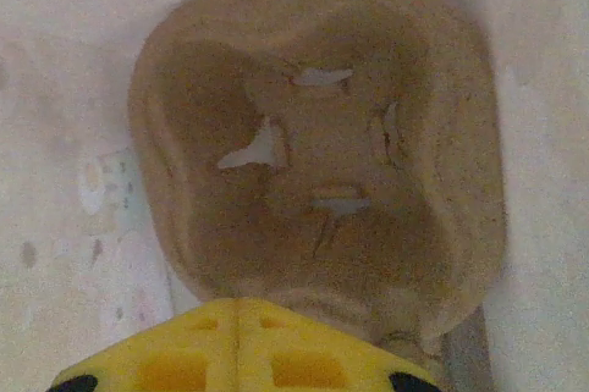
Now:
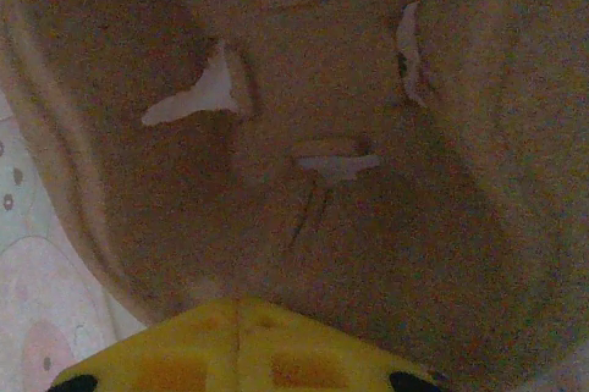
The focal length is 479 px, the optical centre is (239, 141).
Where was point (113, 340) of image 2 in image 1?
[160, 321]
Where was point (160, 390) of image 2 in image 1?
on the gripper
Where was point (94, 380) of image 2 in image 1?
on the gripper
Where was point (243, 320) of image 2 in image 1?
on the gripper
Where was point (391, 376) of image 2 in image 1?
on the gripper
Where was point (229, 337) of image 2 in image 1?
on the gripper
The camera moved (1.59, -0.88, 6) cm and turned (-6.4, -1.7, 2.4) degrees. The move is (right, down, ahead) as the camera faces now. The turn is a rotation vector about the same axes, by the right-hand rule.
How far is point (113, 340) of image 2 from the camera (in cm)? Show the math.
In image 1: (160, 321)
Lens distortion: small
Corrected for the turn = (160, 321) rotated by (6.4, 1.7, -2.4) degrees = (183, 264)
Shift in y = 264 − 340 = -76 px
Pixels from centre = 264 − 141 = 123 px
Depth = (focal length × move down − pixels from centre × move ahead) ÷ shift = (479 × (-0.88) − 123 × 6) ÷ (-76) = (-421.52 − 738) ÷ (-76) = -1159.52 ÷ (-76) = 15.3 cm
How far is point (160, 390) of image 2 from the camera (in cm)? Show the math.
In image 1: it moves with the camera, so can't triangulate
Depth ≈ 7.1 cm
